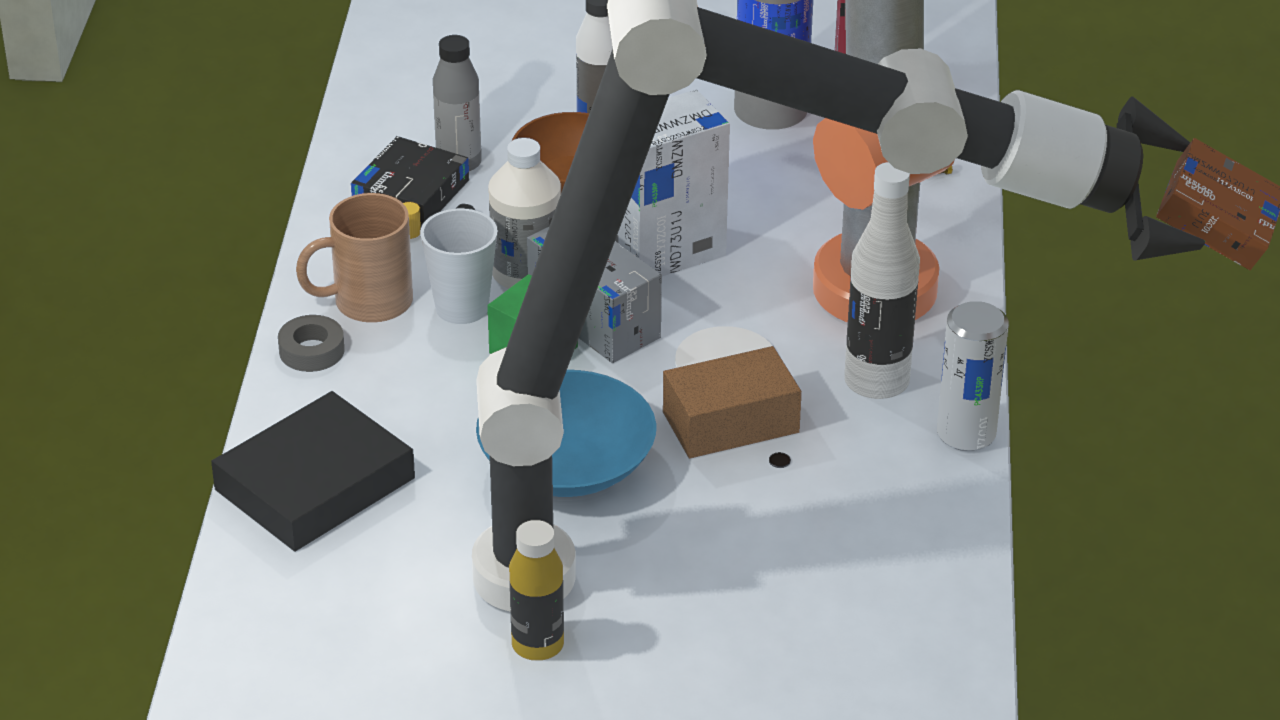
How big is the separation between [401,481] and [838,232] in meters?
0.55

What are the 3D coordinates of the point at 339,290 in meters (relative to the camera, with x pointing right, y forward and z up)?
(-0.280, 2.718, 0.065)

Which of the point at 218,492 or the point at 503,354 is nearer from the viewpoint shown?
the point at 503,354

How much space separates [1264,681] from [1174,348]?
62.2 cm

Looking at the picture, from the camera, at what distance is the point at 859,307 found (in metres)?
2.59

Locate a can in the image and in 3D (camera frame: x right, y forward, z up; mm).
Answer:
(972, 375), at (288, 2527, -13)

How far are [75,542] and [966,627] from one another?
1.55 metres

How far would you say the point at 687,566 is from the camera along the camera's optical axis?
2.47 meters

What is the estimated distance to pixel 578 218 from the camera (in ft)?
7.20

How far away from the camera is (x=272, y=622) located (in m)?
2.42

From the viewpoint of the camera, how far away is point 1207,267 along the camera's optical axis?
160.42 inches

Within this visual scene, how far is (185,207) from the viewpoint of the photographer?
13.679 ft

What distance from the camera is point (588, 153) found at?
7.104 ft

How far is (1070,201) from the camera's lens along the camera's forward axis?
2215 mm

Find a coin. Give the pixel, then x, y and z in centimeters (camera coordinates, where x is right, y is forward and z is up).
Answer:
(779, 460), at (12.3, 257.3, -8.9)

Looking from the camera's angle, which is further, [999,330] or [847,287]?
[847,287]

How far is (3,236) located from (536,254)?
1.63m

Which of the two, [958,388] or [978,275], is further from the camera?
[978,275]

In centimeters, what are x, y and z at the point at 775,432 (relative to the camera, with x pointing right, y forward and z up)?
(12.0, 259.3, -6.4)
